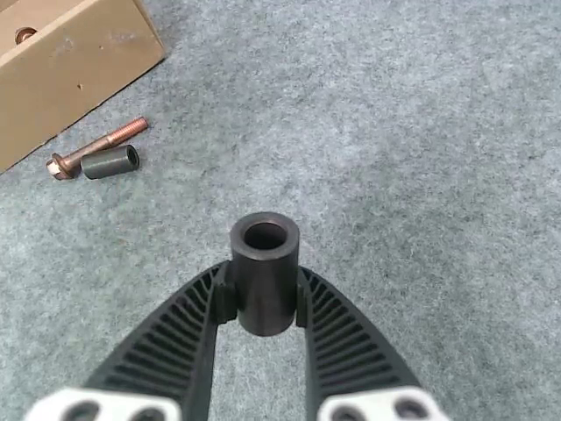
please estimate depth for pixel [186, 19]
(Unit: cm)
approx. 33.5 centimeters
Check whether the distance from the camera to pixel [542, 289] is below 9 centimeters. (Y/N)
N
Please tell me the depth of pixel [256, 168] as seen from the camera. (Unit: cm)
approx. 26.6 centimeters
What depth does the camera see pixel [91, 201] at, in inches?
approx. 11.0 inches
